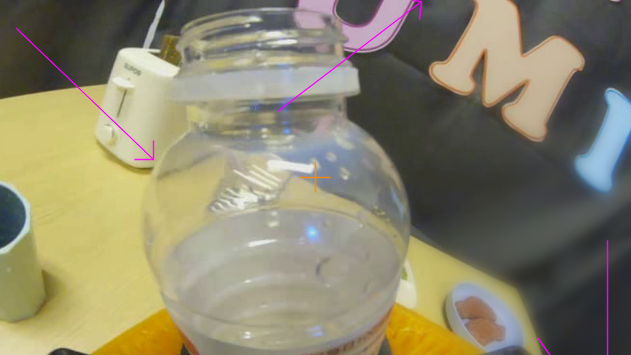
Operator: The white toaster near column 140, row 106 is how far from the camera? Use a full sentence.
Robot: Relative to the camera, the white toaster near column 140, row 106 sits at a depth of 33.8 cm.
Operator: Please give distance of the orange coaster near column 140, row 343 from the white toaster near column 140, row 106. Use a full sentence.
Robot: A straight line from the orange coaster near column 140, row 343 to the white toaster near column 140, row 106 would be 34.0 cm long.
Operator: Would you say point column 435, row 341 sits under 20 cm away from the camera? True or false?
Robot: True
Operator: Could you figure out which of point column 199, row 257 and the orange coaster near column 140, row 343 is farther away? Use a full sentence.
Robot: Of point column 199, row 257 and the orange coaster near column 140, row 343, the more distant from the viewpoint is the orange coaster near column 140, row 343.
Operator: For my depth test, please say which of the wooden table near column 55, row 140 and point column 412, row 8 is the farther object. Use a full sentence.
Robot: Between the wooden table near column 55, row 140 and point column 412, row 8, the one lying at greater depth is point column 412, row 8.
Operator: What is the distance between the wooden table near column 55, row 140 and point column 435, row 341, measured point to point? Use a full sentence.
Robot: The 3D distance between the wooden table near column 55, row 140 and point column 435, row 341 comes to 52.5 cm.
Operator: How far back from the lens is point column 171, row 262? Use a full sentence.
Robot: Relative to the camera, point column 171, row 262 sits at a depth of 6.7 cm.
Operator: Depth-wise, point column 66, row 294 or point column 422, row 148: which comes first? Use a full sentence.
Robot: Of point column 66, row 294 and point column 422, row 148, the one in front from the camera's view is point column 66, row 294.
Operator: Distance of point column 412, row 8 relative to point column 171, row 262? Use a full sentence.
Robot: In the real scene, point column 171, row 262 and point column 412, row 8 are separated by 74.8 cm, point to point.
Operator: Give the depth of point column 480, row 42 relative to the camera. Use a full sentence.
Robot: Point column 480, row 42 appears at a camera distance of 57.9 cm.
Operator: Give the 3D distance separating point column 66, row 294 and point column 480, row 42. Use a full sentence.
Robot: Taking depth into account, point column 66, row 294 and point column 480, row 42 are 84.2 cm apart.
